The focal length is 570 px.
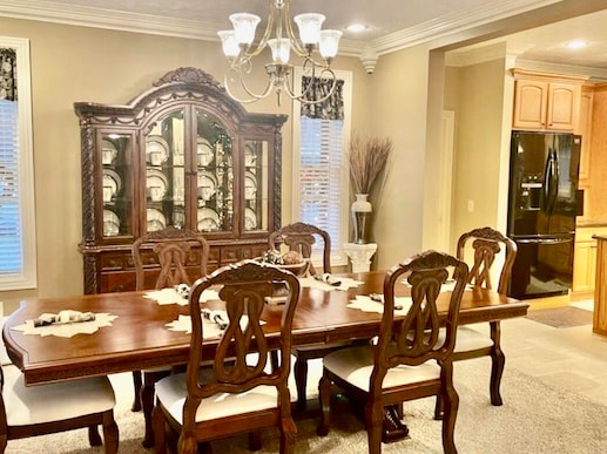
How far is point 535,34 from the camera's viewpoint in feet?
17.0

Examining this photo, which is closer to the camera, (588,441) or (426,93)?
(588,441)

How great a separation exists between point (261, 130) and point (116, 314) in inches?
97.6

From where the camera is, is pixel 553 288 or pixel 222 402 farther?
pixel 553 288

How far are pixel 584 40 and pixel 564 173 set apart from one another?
129 centimetres

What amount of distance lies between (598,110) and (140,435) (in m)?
5.90

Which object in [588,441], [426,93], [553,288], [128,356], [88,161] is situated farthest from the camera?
[553,288]

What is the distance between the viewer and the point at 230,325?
7.09ft

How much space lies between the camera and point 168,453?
275 centimetres

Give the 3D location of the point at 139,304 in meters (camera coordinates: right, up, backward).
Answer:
(-0.84, -0.39, -2.89)

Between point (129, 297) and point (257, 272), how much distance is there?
1217 millimetres

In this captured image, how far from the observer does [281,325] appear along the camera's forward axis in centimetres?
242

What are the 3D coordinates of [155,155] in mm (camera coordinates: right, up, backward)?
(-1156, 559, -4442)

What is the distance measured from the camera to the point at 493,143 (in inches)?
227

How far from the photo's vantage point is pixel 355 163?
5529mm

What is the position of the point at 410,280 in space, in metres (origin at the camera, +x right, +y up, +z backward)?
(0.45, -0.23, -2.46)

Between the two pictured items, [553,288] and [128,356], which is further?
[553,288]

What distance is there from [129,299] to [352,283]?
1302mm

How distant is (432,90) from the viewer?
4.95 metres

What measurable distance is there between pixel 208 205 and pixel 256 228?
45 centimetres

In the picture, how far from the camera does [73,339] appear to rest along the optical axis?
228 centimetres

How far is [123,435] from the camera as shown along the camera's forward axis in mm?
2965

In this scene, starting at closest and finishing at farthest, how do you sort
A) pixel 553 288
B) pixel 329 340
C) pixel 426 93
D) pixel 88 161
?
pixel 329 340 → pixel 88 161 → pixel 426 93 → pixel 553 288
